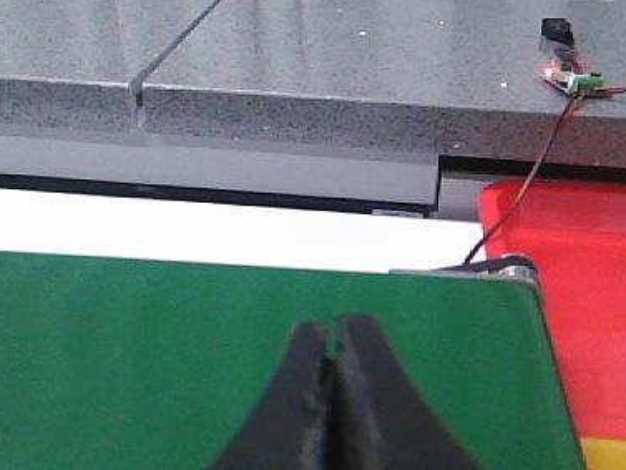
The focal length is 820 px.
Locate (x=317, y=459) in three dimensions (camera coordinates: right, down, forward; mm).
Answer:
(1, 21, 81)

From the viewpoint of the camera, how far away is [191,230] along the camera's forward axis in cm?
60.3

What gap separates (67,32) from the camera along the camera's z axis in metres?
0.695

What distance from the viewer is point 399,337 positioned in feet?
1.251

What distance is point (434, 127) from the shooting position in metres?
0.574

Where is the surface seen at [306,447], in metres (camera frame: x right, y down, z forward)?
(-0.001, 0.021, 0.082)

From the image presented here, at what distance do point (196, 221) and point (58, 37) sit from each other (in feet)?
0.693

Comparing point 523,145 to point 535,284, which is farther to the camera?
point 523,145

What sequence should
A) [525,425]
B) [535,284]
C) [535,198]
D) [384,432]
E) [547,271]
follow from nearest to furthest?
[384,432] → [525,425] → [535,284] → [547,271] → [535,198]

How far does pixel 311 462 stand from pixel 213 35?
649 millimetres

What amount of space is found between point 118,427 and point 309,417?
26.2cm

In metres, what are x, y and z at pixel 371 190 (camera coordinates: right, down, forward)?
(0.045, -0.034, 0.626)

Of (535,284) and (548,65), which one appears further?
(548,65)

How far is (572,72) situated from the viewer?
23.16 inches

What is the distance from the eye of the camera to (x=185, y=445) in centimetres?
32.5

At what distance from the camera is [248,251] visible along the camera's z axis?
0.578 metres

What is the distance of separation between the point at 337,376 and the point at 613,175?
54.2cm

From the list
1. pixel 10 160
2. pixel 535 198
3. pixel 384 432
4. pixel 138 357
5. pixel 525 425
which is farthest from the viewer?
pixel 10 160

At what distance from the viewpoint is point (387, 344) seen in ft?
0.336

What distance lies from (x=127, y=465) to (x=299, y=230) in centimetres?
30.9

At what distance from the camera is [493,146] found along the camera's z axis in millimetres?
576

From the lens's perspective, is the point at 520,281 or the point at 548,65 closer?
the point at 520,281

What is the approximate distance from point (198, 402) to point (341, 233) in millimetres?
276
